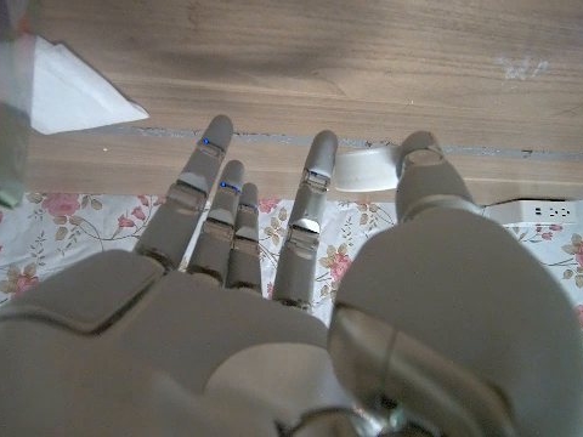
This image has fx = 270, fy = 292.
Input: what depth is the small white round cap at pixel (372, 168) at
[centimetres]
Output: roughly 13.1 cm
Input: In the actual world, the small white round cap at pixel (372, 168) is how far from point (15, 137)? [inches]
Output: roughly 5.6 in
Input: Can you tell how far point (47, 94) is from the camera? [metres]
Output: roughly 0.184 m
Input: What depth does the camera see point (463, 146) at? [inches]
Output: roughly 12.4 in
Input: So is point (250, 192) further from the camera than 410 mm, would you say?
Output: nope
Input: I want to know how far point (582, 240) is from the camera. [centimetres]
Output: roughly 66.1 cm
